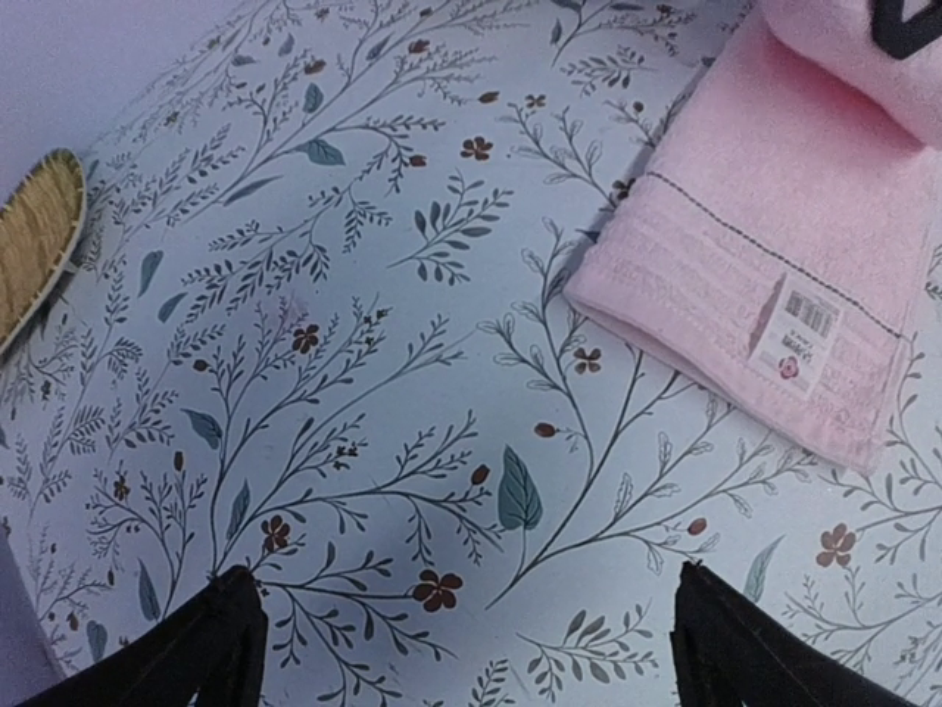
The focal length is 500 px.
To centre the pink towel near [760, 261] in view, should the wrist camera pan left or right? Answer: right
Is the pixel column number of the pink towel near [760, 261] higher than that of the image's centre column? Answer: yes
